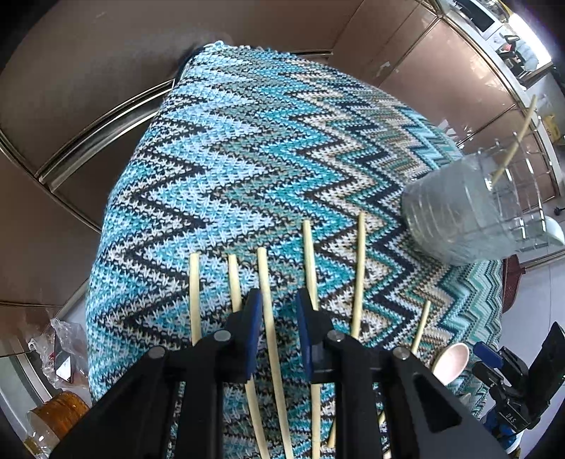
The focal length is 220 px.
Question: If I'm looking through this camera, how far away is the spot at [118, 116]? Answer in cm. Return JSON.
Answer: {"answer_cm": 17.1}

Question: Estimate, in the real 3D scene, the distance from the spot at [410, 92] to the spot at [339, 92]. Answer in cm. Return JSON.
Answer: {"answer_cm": 84.7}

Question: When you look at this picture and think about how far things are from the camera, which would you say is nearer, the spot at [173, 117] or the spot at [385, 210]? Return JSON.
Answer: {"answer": "spot at [173, 117]"}

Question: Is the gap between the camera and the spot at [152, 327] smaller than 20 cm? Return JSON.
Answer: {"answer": true}

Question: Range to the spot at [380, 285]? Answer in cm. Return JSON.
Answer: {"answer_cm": 15.5}

